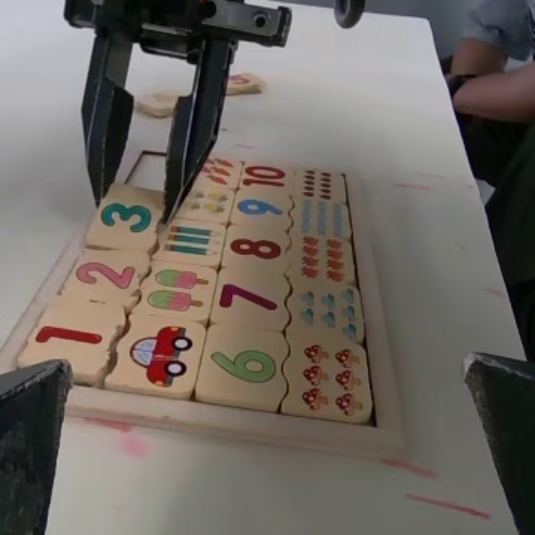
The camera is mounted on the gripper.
**Would the small tile be too wide for fingers opened to 4 cm?**
no

**Relative to the puzzle board near 249,334, where is the small tile near 242,364 along the camera's left/right, up/down and forward/back axes? Use cm. Count right and down and forward as positive.**
(-0.3, +1.0, -1.2)

